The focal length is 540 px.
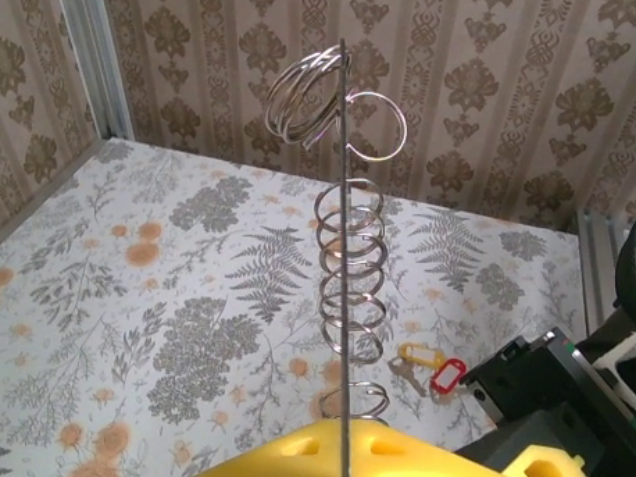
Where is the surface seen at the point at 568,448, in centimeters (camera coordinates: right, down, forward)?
(8.6, 7.2, 18.1)

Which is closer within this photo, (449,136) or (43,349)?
(43,349)

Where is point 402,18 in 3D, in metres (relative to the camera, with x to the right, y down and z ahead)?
(0.103, -0.269, 0.663)

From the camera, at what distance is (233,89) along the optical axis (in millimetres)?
799

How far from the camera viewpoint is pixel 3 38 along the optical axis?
2.186 feet

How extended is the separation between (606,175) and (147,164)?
0.646 metres

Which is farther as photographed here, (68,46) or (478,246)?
(68,46)

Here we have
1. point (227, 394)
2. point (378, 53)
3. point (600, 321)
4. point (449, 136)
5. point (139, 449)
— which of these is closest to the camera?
point (139, 449)

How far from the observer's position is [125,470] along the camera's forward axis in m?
0.476

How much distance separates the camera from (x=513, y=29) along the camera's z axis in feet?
2.081

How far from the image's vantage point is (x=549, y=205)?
2.536 feet

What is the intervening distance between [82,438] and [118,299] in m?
0.167

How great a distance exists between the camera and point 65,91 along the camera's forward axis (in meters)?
0.793

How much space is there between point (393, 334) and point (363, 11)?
0.395m

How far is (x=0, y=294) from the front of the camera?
617mm

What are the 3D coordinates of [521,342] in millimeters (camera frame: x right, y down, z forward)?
(83, 42, 217)

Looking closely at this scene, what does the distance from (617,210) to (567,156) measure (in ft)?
0.382

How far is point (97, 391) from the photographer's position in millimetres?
532

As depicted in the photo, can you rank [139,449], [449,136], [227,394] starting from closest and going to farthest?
[139,449] < [227,394] < [449,136]

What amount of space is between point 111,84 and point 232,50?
218 millimetres

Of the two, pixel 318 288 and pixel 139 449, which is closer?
pixel 139 449

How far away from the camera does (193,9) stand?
2.411 ft

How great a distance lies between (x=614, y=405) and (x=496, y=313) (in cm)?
44.3
